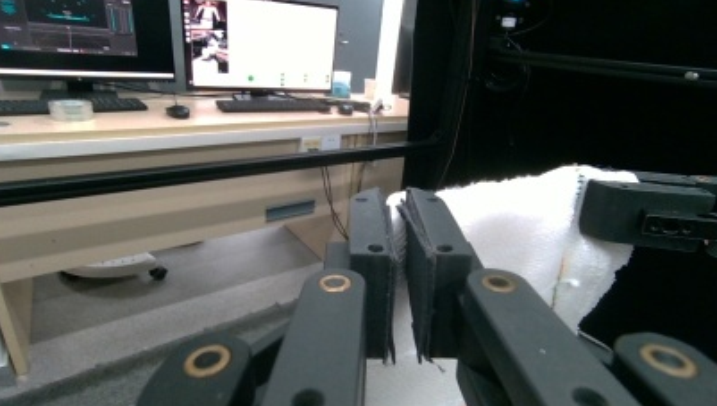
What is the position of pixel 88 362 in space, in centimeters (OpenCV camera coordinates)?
(-86.6, 51.0, 122.8)

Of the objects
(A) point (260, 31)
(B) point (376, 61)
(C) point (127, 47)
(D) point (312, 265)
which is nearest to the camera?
(C) point (127, 47)

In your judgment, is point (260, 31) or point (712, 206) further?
point (260, 31)

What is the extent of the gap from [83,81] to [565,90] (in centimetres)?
159.3

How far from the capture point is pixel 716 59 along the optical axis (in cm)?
89.3

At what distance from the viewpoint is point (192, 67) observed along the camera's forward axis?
143.8cm

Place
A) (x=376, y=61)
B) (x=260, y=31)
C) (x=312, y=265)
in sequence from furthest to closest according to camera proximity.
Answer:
(x=376, y=61)
(x=312, y=265)
(x=260, y=31)

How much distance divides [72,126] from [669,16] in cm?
156.6

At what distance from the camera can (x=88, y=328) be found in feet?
4.448

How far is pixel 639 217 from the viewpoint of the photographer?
0.488 feet

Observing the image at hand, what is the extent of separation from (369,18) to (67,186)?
15.928 feet

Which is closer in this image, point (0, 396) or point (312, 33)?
point (0, 396)

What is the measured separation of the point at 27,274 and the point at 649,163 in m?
1.758

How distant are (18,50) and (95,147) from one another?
50.2 cm

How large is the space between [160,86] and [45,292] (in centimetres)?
93.1

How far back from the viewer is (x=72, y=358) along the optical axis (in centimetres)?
123.2

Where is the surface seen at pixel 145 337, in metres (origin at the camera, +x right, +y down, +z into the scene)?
(-0.743, 0.468, 1.342)

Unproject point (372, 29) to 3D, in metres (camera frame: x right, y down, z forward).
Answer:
(0.185, -2.270, 5.054)

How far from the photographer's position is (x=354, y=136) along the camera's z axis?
1529mm

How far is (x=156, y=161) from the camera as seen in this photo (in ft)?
3.733

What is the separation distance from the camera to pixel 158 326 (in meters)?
1.393

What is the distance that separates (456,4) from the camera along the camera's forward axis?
121.3 centimetres
